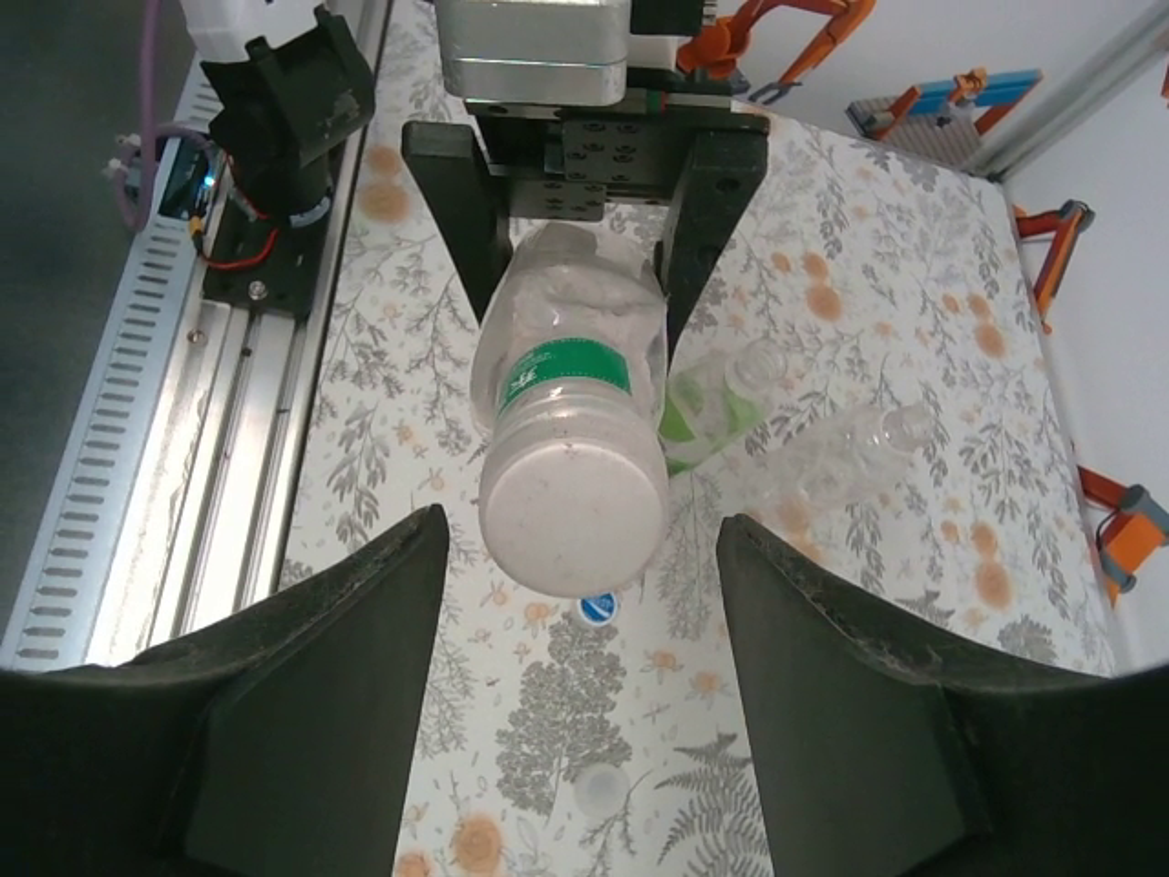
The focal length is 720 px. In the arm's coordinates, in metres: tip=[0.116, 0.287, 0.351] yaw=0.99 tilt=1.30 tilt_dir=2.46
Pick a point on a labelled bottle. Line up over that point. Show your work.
Labelled bottle: at (567, 393)
Going straight down, the gripper lands at: (579, 528)
Offset right in the picture ~ -0.003 m
Offset up in the picture ~ 0.029 m
Picture right, in the arm's axes = (cos(yaw), sin(yaw)) = (cos(0.99), sin(0.99)) = (0.549, 0.836)
Picture up, in the arm's axes = (-sin(yaw), cos(yaw)) = (-0.836, 0.549)
Move = offset right * picture right + offset up * picture up = -0.003 * (0.549, 0.836) + 0.029 * (-0.836, 0.549) = (-0.026, 0.013) m
New position = tip + move = (0.116, 0.287) + (-0.026, 0.013) = (0.090, 0.300) m
Length of the move = sqrt((-0.026)**2 + 0.013**2) = 0.029 m
Lined up to begin with (within 0.02 m)? 0.029 >= 0.02, so no
